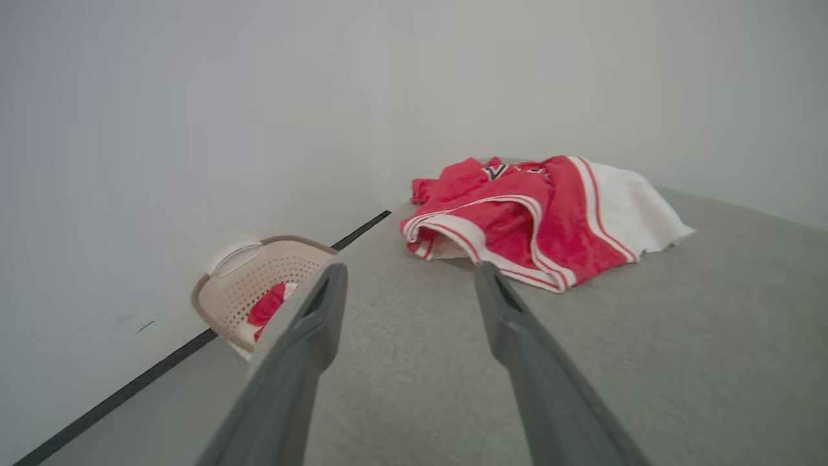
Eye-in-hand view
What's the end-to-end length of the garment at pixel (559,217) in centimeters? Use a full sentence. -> Measured end to end, the garment at pixel (559,217) is approximately 28.4 cm.
